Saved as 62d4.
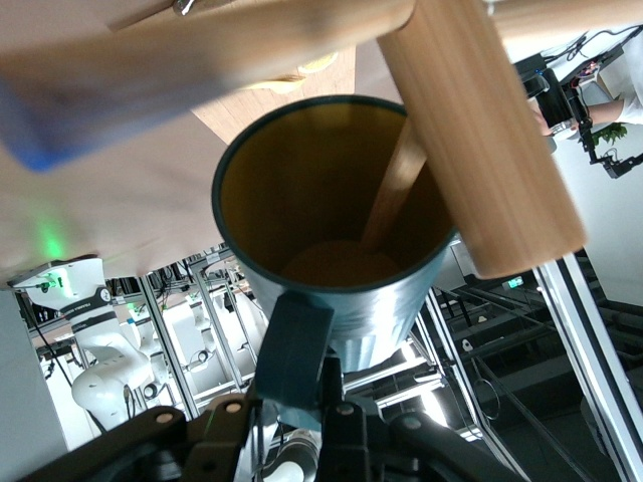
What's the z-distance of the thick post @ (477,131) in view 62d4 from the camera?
82 mm
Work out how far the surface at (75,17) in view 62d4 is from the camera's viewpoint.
328 mm
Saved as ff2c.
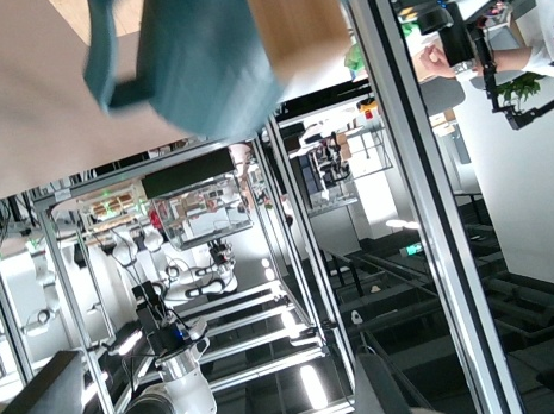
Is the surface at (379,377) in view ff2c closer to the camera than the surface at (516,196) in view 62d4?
no
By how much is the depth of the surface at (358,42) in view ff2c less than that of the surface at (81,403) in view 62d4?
383 mm
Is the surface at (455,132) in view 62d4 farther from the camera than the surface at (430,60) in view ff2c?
no
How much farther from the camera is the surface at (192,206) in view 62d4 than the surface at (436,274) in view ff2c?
444 mm
